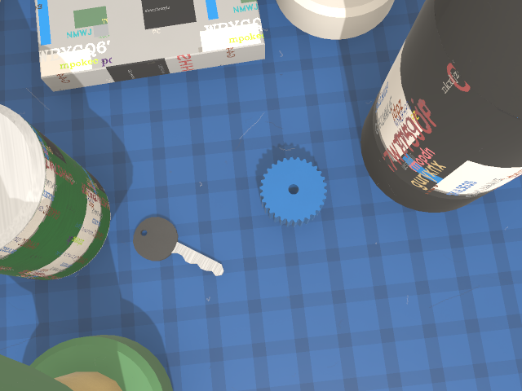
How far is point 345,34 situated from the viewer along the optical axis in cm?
35.3

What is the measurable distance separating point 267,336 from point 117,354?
0.284 ft

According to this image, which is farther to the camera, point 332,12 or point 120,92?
point 120,92

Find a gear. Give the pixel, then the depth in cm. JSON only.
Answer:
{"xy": [294, 182], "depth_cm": 32.4}

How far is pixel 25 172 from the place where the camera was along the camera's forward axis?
231mm

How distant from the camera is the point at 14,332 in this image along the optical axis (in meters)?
0.324

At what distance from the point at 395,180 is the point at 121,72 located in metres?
0.183

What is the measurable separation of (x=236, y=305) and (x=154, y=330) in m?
0.051

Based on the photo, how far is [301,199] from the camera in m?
0.321

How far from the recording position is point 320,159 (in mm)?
346

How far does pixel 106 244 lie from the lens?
13.17 inches

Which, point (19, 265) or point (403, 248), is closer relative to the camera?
point (19, 265)

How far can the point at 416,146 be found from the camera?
25.7cm

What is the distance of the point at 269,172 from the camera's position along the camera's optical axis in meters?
0.325

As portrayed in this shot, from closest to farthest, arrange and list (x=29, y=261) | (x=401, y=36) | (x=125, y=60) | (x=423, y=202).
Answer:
(x=29, y=261) < (x=423, y=202) < (x=125, y=60) < (x=401, y=36)

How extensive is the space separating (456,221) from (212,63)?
184mm

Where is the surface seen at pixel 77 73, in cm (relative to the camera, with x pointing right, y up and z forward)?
(-11.4, 7.6, 33.8)

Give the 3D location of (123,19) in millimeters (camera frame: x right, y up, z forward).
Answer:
(-87, 112, 344)
